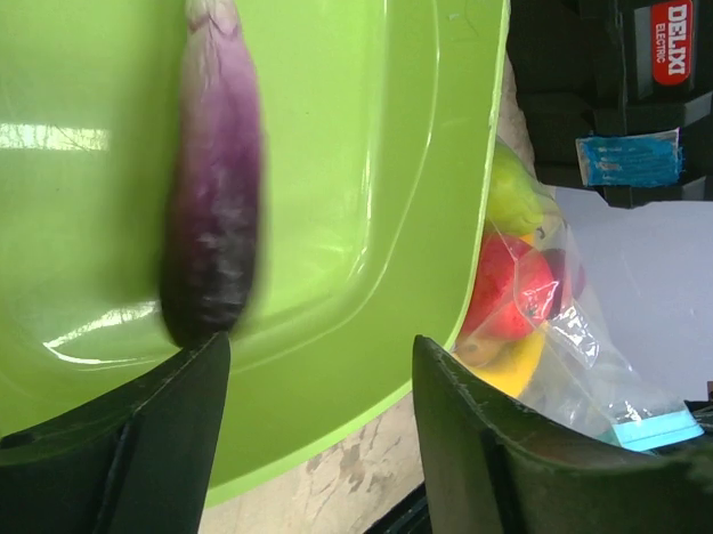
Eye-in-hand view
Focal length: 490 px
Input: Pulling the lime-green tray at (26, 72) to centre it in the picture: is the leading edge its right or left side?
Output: Right
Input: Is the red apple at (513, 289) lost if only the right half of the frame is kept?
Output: No
